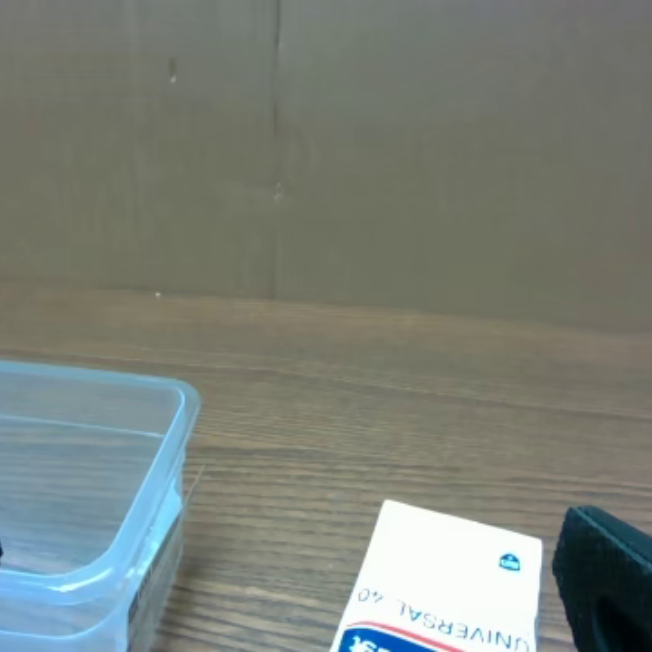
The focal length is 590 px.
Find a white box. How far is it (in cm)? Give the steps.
Pixel: (446, 584)
Edges: (358, 575), (539, 587)
Size in pixels = sqrt((539 - 358)**2 + (587 - 575)**2) = 181 px
Real size ~ 8.1 cm
Depth = focal length * real size / size in pixels = 590 * 8.1 / 181 = 26.4 cm
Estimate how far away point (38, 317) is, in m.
0.597
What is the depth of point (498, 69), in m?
0.511
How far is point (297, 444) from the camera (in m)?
0.417
